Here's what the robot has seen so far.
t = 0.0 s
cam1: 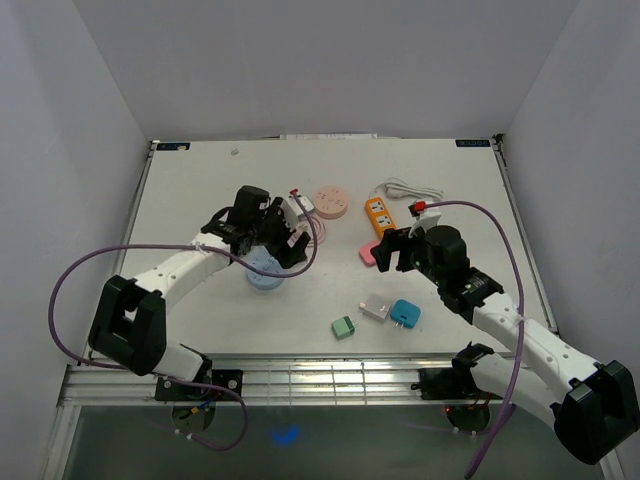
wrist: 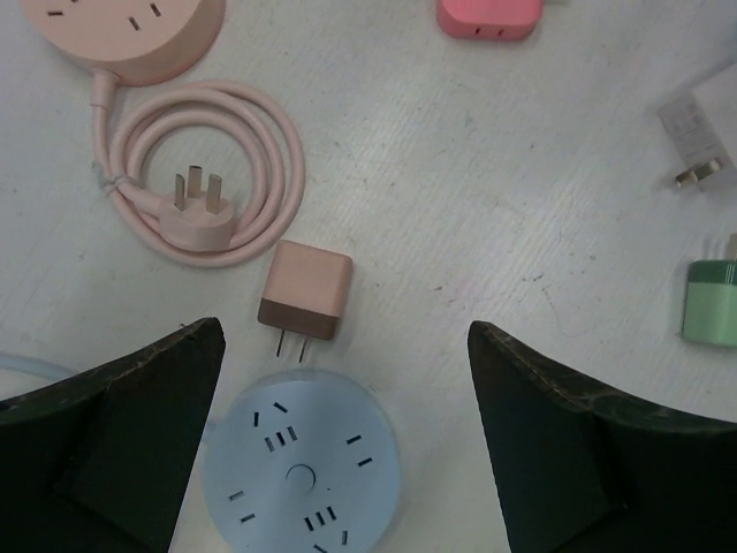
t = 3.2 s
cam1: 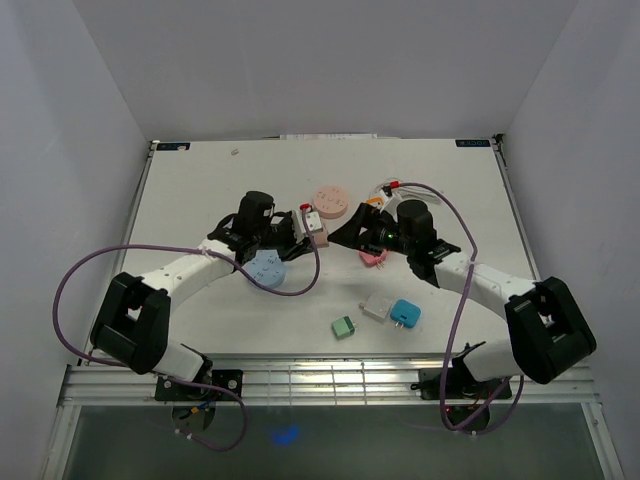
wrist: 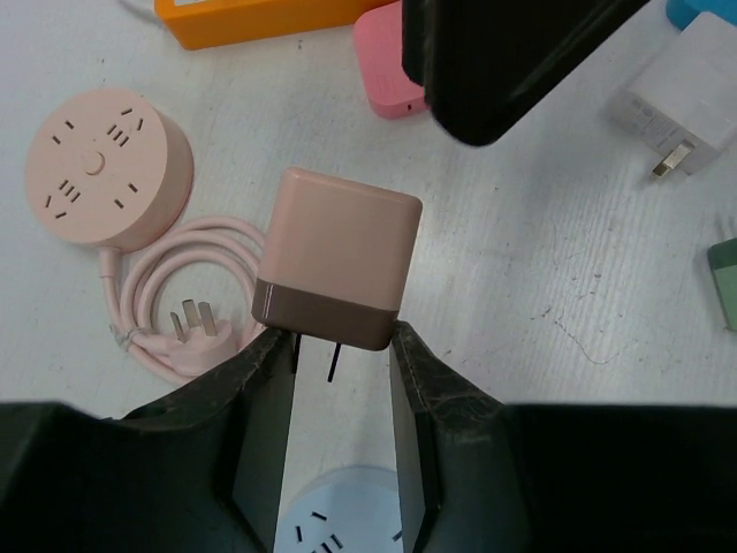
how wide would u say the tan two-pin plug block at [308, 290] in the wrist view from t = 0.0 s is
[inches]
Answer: 1.6
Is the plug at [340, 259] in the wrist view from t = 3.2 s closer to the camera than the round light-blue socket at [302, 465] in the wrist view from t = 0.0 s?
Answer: yes
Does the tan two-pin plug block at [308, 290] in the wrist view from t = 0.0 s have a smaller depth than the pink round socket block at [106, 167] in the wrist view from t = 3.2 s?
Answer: yes
